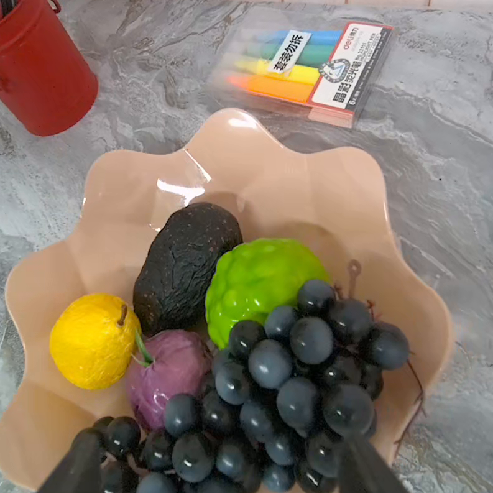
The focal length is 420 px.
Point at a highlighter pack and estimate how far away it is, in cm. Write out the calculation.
Position in the image: (300, 65)
Edges: (223, 46), (375, 77)
Size in pixels = √((375 - 223)² + (77 - 46)²) = 155 px
Physical size ≈ 14.2 cm
Distance from the camera = focal length · physical size / size in pixels = 420 · 14.2 / 155 = 38.5 cm
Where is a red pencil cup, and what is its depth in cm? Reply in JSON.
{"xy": [30, 65], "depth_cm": 37.2}
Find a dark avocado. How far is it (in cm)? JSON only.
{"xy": [201, 234], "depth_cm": 25.3}
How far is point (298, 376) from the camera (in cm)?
17.4
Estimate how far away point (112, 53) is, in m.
0.468
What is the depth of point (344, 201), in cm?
25.4
